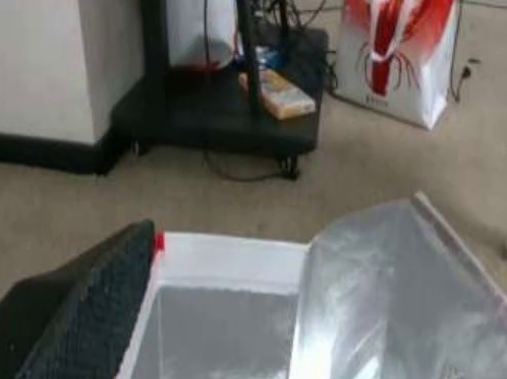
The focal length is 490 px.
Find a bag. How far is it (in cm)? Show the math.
Location: (398, 32)
Opposite edges: (341, 25), (453, 38)
Span in pixels = sqrt((453 - 341)**2 + (38 - 25)**2) = 113 px
True span ~ 27.8 cm
Depth = focal length * true span / span in pixels = 490 * 27.8 / 113 = 120.5 cm
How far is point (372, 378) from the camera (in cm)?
38.4
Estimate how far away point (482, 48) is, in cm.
184.4
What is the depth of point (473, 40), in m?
1.90
